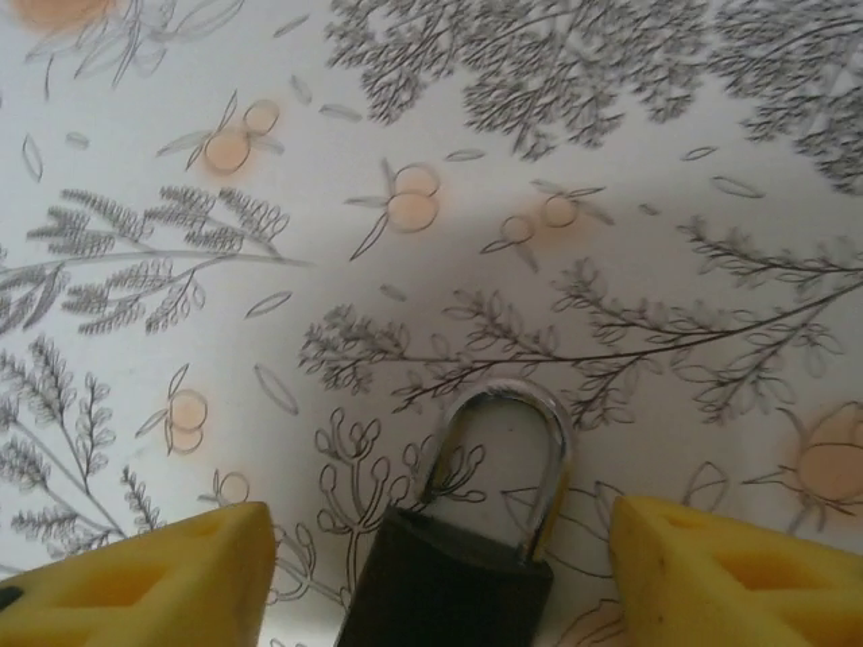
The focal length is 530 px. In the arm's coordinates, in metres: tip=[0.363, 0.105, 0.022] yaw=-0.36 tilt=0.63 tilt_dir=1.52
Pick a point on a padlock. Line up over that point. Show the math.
Padlock: pixel (452, 587)
Where the gripper would land: (442, 523)
Offset right in the image ≈ 0.002 m
Offset up in the image ≈ -0.009 m
Image right, in the arm's axes = (cos(yaw), sin(yaw)) = (cos(-0.36), sin(-0.36)) = (0.936, -0.352)
Image up, in the arm's axes = (-sin(yaw), cos(yaw)) = (0.352, 0.936)
Move = offset right × image right + offset up × image up = 0.002 × (0.936, -0.352) + (-0.009) × (0.352, 0.936) = (-0.001, -0.009) m
New position = tip + move = (0.363, 0.105) + (-0.001, -0.009) = (0.362, 0.096) m
Distance to move = √((-0.001)² + (-0.009)²) = 0.009 m
Lined up to begin with (within 0.02 m)? 0.009 < 0.02, so yes
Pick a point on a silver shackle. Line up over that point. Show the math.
Silver shackle: pixel (523, 432)
Where the gripper would land: (442, 523)
Offset right in the image ≈ 0.014 m
Offset up in the image ≈ 0.016 m
Image right, in the arm's axes = (cos(yaw), sin(yaw)) = (cos(-0.36), sin(-0.36)) = (0.936, -0.352)
Image up, in the arm's axes = (-sin(yaw), cos(yaw)) = (0.352, 0.936)
Move = offset right × image right + offset up × image up = 0.014 × (0.936, -0.352) + 0.016 × (0.352, 0.936) = (0.019, 0.010) m
New position = tip + move = (0.363, 0.105) + (0.019, 0.010) = (0.382, 0.115) m
Distance to move = √(0.019² + 0.010²) = 0.021 m
Lined up to begin with (within 0.02 m)? 0.021 ≥ 0.02, so no
